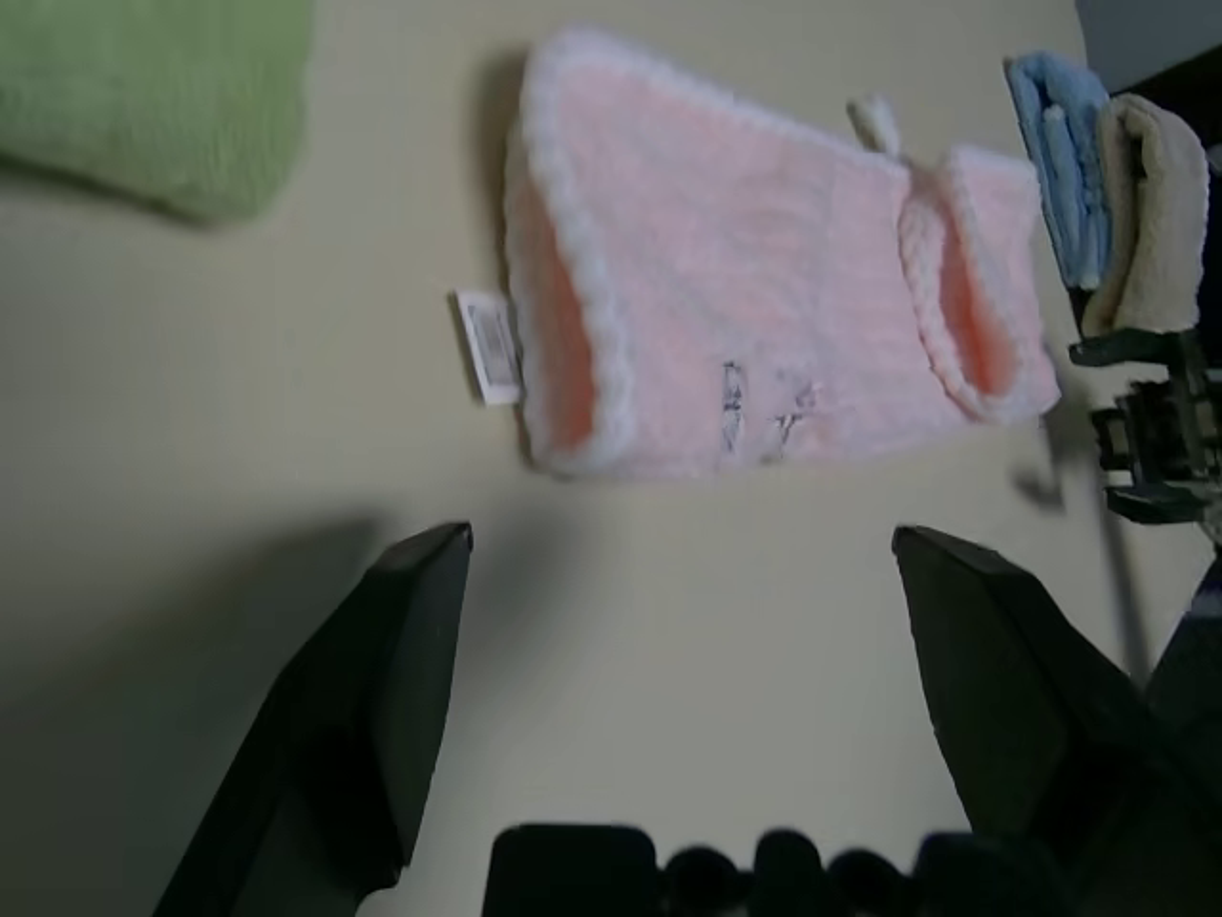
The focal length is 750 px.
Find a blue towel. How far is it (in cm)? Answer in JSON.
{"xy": [1058, 94], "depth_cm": 52.2}
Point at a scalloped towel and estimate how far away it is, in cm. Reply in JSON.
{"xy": [745, 287], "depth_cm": 21.1}
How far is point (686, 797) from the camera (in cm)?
18.2
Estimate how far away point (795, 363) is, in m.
0.22
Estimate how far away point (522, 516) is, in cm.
16.4
